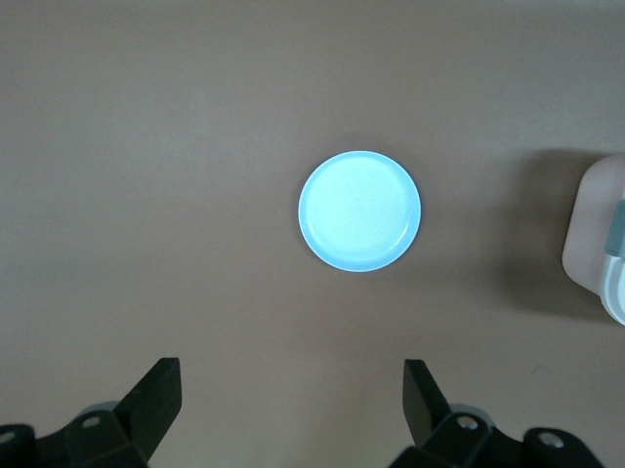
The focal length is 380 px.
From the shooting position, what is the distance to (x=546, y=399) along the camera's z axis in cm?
62.6

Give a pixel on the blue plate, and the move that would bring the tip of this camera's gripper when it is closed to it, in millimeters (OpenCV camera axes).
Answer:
[358, 211], offset (78, -105, 429)

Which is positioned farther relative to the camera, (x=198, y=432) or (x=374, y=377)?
(x=198, y=432)

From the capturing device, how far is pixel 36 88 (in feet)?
1.966

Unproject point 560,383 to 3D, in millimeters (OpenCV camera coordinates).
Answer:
(404, 241, 620)

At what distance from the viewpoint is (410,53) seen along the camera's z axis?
553 mm

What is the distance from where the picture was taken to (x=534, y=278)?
1.949 feet

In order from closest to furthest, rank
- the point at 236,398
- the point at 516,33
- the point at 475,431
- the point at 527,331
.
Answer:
the point at 475,431 < the point at 516,33 < the point at 527,331 < the point at 236,398

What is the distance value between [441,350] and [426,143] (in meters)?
0.336

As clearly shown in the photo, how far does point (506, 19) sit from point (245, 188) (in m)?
0.455

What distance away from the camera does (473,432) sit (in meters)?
0.101

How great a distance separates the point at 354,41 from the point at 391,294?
0.393 metres

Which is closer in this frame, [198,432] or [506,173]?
[506,173]

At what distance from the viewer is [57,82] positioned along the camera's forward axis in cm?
59.5

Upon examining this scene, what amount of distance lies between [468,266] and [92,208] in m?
0.622

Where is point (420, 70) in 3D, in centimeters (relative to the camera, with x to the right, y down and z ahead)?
(15.5, -24.8, 55.6)

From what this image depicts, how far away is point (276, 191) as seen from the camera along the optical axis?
60.0cm

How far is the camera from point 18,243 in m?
0.645
